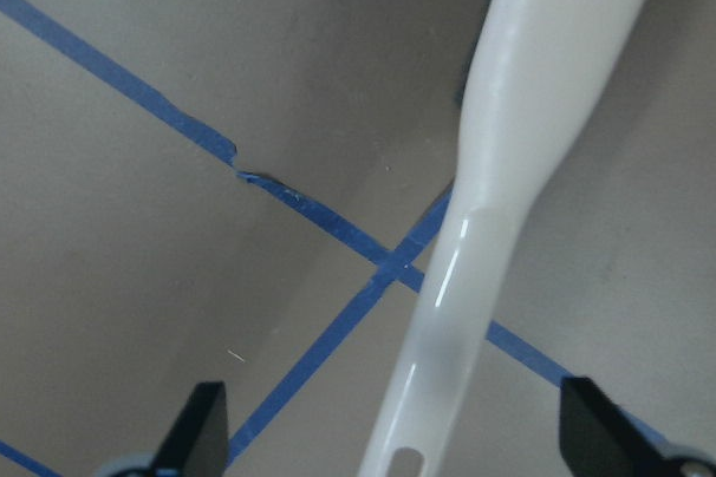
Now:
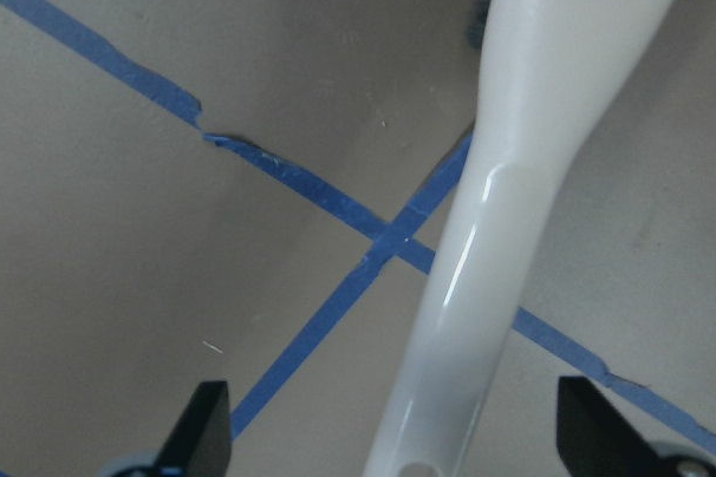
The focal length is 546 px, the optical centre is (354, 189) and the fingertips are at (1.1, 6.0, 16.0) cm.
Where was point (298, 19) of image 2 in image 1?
[318, 82]
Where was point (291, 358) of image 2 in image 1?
[304, 368]
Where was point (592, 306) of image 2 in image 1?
[568, 330]
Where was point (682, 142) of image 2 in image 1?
[640, 190]
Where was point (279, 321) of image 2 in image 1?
[295, 335]
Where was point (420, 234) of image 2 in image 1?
[417, 261]
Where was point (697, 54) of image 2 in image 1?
[649, 119]
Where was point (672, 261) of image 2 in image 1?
[637, 292]
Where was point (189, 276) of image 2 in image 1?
[219, 293]
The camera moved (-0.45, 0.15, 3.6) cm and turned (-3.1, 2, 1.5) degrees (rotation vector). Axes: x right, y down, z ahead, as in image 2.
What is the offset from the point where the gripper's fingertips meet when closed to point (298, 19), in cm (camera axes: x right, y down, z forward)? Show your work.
In image 1: (318, 82)
Lens distortion: small
Without the rotation = (318, 82) rotated by (3.1, -2, -1.5) degrees = (295, 52)
Disparity in y = 52 - 19 = 33 px
Pixels from centre = 52 - 189 = -137 px
Depth = (focal length × move down - pixels from centre × move ahead) / disparity = (546 × 0.15 - (-137) × 3.6) / 33 = (81.9 - (-493.2)) / 33 = 575.1 / 33 = 17.4 cm
Right of the camera = (x - centre x) × depth / focal length = (298 - 354) × 17.4 / 546 = -1.8 cm
Down from the camera = (y - centre y) × depth / focal length = (19 - 189) × 17.4 / 546 = -5.4 cm
From the fingertips = (right, down, depth) - fingertips = (-1.8, -5.4, 17.4) - (1.1, 6.0, 16.0) = (-2.9, -11.4, 1.4) cm
Between the fingers? no
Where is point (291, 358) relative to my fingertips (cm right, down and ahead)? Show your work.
In image 1: (304, 368)
Lens distortion: small
Without the rotation = (304, 368) rotated by (3.1, -2, -1.5) degrees = (290, 338)
Disparity in y = 338 - 358 = -20 px
Pixels from centre = 338 - 189 = 149 px
Depth = (focal length × move down - pixels from centre × move ahead) / disparity = (546 × 0.15 - 149 × 3.6) / (-20) = (81.9 - 536.4) / (-20) = -454.5 / (-20) = 22.7 cm
Right of the camera = (x - centre x) × depth / focal length = (291 - 354) × 22.7 / 546 = -2.6 cm
Down from the camera = (y - centre y) × depth / focal length = (358 - 189) × 22.7 / 546 = 7.0 cm
From the fingertips = (right, down, depth) - fingertips = (-2.6, 7.0, 22.7) - (1.1, 6.0, 16.0) = (-3.7, 1.0, 6.7) cm
Between the fingers? no
